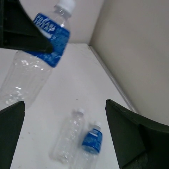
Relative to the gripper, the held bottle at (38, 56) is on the left.
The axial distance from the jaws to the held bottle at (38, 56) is 0.103 m.
